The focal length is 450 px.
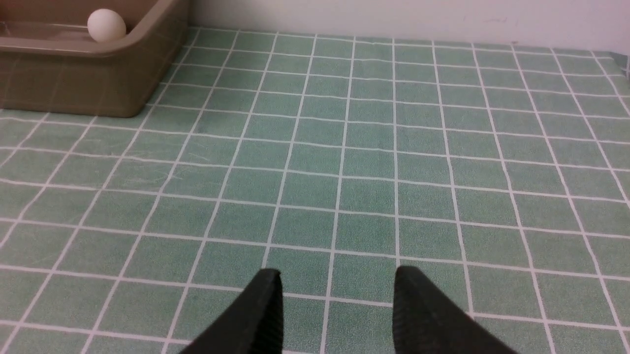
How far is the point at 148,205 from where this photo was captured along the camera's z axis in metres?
0.35

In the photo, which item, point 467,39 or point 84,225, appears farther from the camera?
point 467,39

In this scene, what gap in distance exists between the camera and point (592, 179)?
0.39m

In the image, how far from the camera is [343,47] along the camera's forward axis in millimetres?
542

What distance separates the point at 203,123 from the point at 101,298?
0.19 meters

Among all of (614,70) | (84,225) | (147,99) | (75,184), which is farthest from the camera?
(614,70)

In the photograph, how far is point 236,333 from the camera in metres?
0.08

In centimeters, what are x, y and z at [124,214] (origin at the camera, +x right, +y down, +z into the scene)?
(-15.5, 2.3, 34.8)

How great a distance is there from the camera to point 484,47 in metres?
0.55

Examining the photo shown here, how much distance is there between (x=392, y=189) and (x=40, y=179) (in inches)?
11.50

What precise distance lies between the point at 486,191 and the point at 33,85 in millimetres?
405

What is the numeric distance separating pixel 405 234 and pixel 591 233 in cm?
14.5

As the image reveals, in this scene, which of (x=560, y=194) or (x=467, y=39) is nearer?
(x=560, y=194)

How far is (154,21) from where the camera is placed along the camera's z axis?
0.38 metres

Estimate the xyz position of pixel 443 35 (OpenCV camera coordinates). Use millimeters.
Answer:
(147, -185, 555)

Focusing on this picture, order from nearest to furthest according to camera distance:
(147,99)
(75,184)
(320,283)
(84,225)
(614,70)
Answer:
(320,283)
(84,225)
(75,184)
(147,99)
(614,70)

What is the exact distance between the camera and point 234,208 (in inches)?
13.99

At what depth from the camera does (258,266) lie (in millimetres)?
318

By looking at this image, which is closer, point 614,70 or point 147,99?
point 147,99

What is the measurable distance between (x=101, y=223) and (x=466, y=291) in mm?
273

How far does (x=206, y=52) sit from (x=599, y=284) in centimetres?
45.2

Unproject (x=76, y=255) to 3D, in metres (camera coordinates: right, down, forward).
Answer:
(-0.177, 0.050, 0.321)

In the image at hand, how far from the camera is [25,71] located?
0.38 meters
